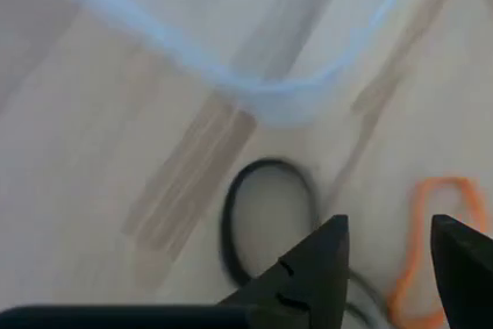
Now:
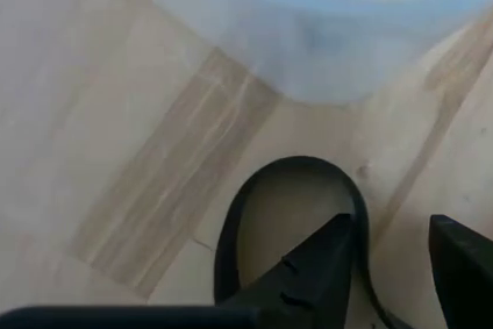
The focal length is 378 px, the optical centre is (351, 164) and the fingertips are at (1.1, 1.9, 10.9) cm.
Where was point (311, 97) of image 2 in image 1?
[278, 123]
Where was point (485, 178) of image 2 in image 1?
[396, 169]
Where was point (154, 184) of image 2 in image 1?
[176, 182]
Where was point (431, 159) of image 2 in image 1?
[360, 160]
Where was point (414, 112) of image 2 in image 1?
[346, 128]
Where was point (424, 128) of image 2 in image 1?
[354, 138]
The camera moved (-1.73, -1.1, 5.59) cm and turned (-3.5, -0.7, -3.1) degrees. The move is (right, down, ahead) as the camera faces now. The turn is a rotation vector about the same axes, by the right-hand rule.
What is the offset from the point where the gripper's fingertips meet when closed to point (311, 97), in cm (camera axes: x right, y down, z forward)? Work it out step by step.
Same point in image 1: (278, 123)
Lens distortion: small
Without the rotation = (278, 123) rotated by (3.5, 0.7, 3.1) degrees = (285, 96)
Disparity in x = 285 - 311 = -26 px
Pixels from centre = 285 - 351 = -66 px
Depth = (focal length * move right - pixels from centre * move ahead) / disparity = (378 * (-1.73) - (-66) * 5.59) / (-26) = (-653.94 - (-368.94)) / (-26) = -285 / (-26) = 11.0 cm
Right of the camera = (x - centre x) * depth / focal length = (311 - 351) * 11.0 / 378 = -1.2 cm
Down from the camera = (y - centre y) * depth / focal length = (97 - 164) * 11.0 / 378 = -1.9 cm
From the fingertips = (right, down, depth) - fingertips = (-1.2, -1.9, 11.0) - (1.1, 1.9, 10.9) = (-2.3, -3.8, 0.1) cm
Between the fingers? no
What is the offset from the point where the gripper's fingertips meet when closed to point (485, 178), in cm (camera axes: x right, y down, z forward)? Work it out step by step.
Same point in image 1: (396, 169)
Lens distortion: small
Without the rotation = (396, 169) rotated by (3.5, 0.7, 3.1) degrees = (401, 148)
Disparity in x = 401 - 485 = -84 px
Pixels from centre = 401 - 351 = 50 px
Depth = (focal length * move right - pixels from centre * move ahead) / disparity = (378 * (-1.73) - 50 * 5.59) / (-84) = (-653.94 - 279.5) / (-84) = -933.44 / (-84) = 11.1 cm
Right of the camera = (x - centre x) * depth / focal length = (485 - 351) * 11.1 / 378 = 3.9 cm
Down from the camera = (y - centre y) * depth / focal length = (178 - 164) * 11.1 / 378 = 0.4 cm
From the fingertips = (right, down, depth) - fingertips = (3.9, 0.4, 11.1) - (1.1, 1.9, 10.9) = (2.8, -1.5, 0.2) cm
Between the fingers? maybe
